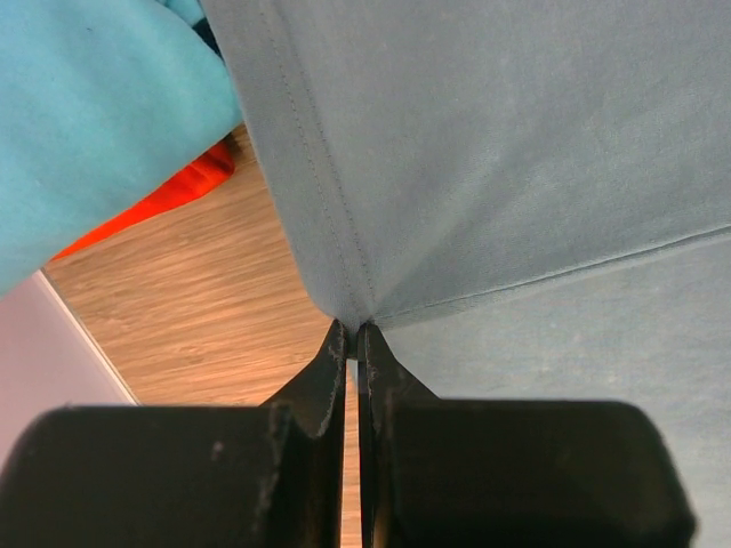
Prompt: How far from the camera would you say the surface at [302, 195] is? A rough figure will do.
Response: Approximately 15 cm.

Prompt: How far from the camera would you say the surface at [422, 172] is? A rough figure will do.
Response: Approximately 15 cm.

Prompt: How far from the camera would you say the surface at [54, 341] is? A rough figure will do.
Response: Approximately 26 cm.

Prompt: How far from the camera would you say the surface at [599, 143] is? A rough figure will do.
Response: Approximately 14 cm.

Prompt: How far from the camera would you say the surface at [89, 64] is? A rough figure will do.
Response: Approximately 13 cm.

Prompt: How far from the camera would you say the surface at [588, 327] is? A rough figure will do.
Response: Approximately 18 cm.

